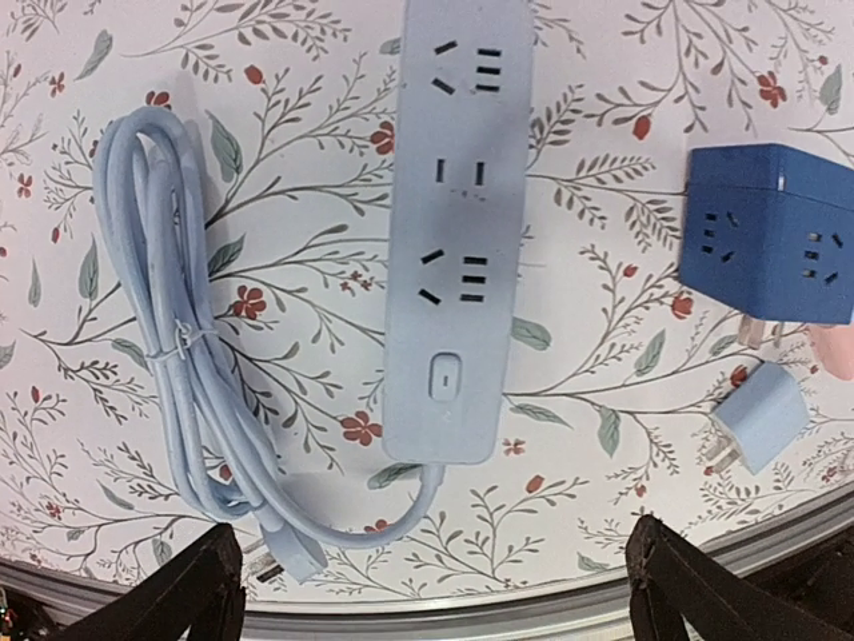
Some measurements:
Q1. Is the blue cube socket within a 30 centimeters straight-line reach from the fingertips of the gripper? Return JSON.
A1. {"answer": true}

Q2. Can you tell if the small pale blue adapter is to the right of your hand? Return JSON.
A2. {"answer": true}

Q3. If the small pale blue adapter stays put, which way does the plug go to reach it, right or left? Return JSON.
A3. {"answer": "right"}

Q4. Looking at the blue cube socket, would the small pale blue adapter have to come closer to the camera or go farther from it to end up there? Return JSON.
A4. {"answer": "closer"}

